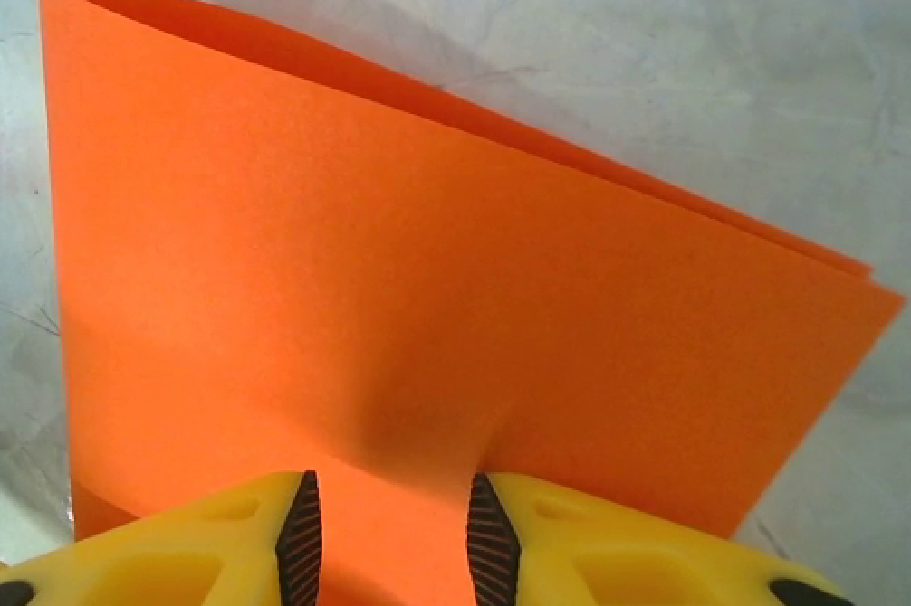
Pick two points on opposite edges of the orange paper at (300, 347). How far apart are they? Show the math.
True size ≈ 9.8 cm
Opposite edges: (58, 248), (735, 525)
Apparent size = √((735 − 58)² + (525 − 248)²) = 731 px
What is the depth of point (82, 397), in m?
0.123
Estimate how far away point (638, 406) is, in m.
0.074
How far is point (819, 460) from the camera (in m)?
0.070
